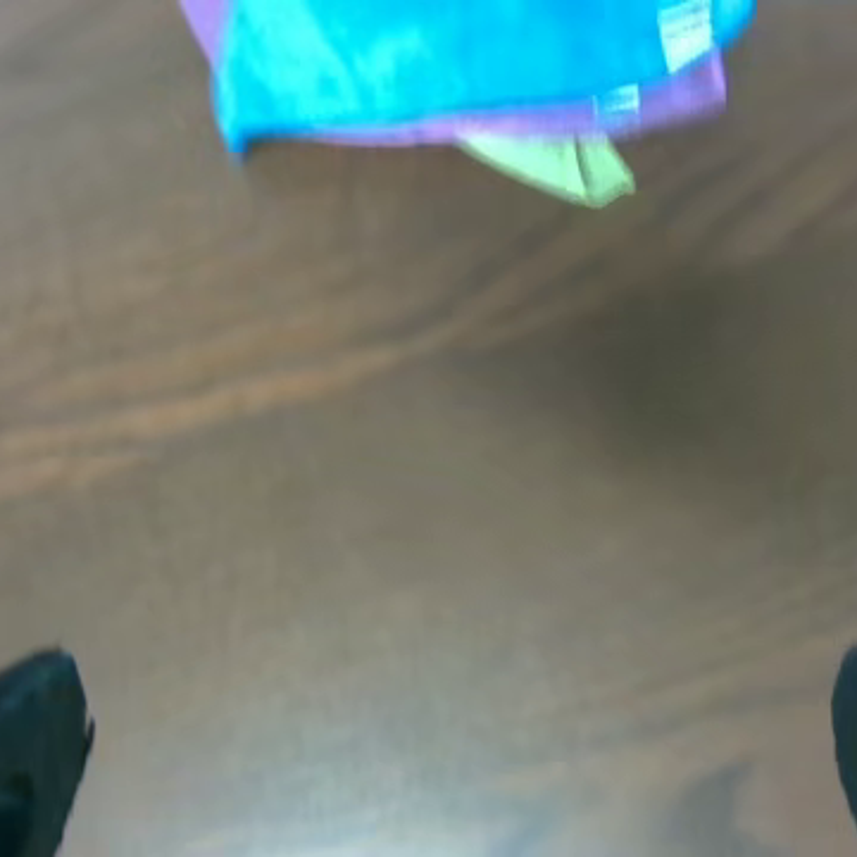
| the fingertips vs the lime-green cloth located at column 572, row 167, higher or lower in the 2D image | Lower. |
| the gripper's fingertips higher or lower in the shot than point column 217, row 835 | Higher. |
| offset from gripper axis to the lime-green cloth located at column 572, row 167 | Right: 52 millimeters, up: 35 millimeters. |
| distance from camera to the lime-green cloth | 329 millimeters. |
